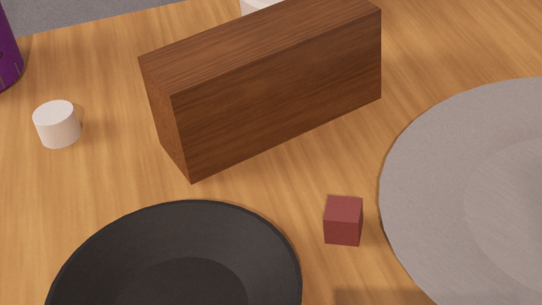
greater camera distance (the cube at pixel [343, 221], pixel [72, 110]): pixel [72, 110]
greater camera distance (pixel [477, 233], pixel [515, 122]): pixel [515, 122]
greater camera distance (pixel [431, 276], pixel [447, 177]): pixel [447, 177]
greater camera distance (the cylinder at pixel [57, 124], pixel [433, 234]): the cylinder at pixel [57, 124]
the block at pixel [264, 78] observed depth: 47.1 cm
